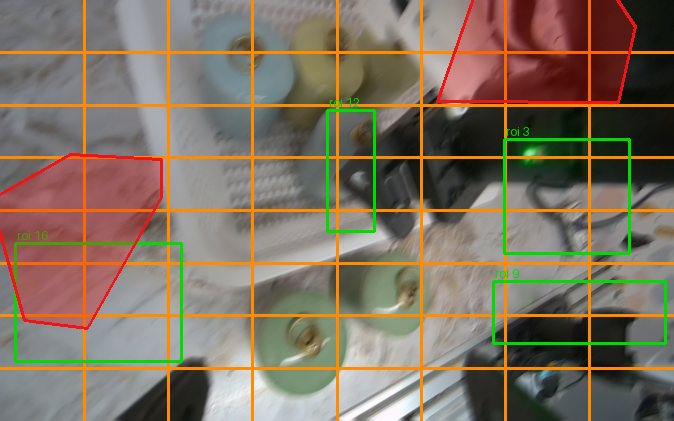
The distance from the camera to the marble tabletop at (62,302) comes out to 22.5 cm.
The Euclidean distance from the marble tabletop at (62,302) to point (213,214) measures 14.3 cm.
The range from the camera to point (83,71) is 25.9 cm.
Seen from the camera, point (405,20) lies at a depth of 14.1 cm.
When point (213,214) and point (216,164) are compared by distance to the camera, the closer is point (213,214).
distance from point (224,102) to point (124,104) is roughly 11.9 cm
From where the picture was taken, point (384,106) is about 33.0 cm away.
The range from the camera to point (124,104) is 26.8 cm.
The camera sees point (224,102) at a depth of 23.4 cm.
